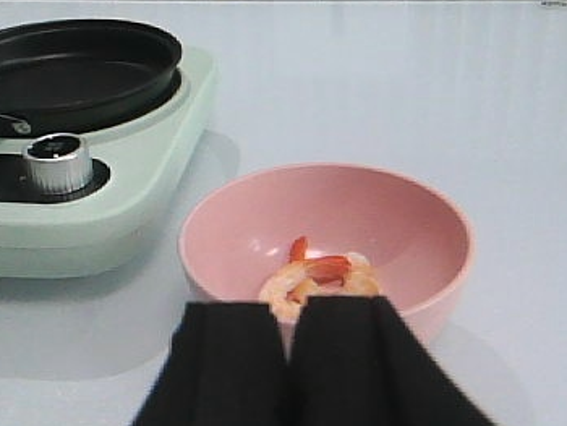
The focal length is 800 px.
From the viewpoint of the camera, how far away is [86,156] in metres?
0.40

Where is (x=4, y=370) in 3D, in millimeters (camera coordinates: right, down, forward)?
(-130, 72, 378)

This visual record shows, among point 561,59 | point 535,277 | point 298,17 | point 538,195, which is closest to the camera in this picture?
point 535,277

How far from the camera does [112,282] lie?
430 millimetres

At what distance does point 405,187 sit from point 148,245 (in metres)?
0.15

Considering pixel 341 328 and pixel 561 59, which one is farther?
pixel 561 59

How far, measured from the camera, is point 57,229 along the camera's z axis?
37.6cm

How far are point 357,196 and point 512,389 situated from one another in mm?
118

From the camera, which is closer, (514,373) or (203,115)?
(514,373)

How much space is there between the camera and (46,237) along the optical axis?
1.239 ft

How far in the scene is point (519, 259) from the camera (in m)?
0.44

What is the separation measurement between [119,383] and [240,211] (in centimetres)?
9.9

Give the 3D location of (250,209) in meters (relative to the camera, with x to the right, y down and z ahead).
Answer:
(-0.017, -0.002, 0.404)

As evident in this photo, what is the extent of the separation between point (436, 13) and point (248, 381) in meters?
0.78

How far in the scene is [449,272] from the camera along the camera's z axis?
1.174 feet

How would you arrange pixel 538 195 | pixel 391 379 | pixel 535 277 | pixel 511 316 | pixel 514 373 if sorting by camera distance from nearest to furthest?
1. pixel 391 379
2. pixel 514 373
3. pixel 511 316
4. pixel 535 277
5. pixel 538 195

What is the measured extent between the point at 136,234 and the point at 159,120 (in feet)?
0.30

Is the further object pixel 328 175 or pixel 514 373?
pixel 328 175

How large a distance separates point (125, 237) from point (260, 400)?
0.31 metres

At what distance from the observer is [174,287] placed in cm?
42.7

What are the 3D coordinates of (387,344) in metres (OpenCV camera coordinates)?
(0.013, 0.016, 0.101)

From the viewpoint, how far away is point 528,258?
17.55 inches

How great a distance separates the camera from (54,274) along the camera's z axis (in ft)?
1.30
